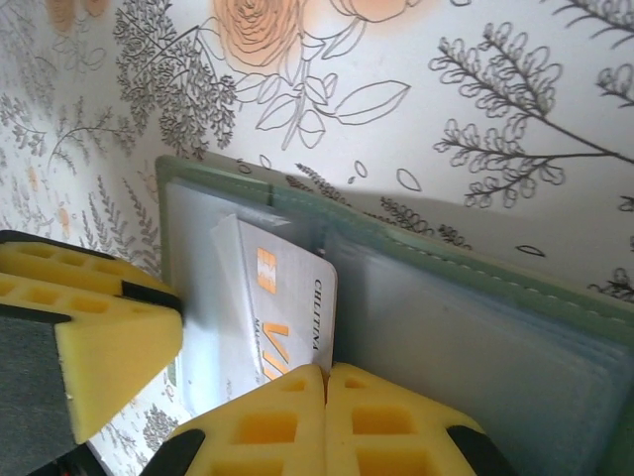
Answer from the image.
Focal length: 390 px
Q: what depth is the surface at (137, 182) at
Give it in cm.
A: 17 cm.
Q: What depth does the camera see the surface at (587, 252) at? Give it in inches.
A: 3 in.
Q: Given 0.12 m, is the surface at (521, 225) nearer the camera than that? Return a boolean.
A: True
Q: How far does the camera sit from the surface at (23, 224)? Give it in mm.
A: 316 mm.
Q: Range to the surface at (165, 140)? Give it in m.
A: 0.15 m.
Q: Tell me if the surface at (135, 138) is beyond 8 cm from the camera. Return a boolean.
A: True
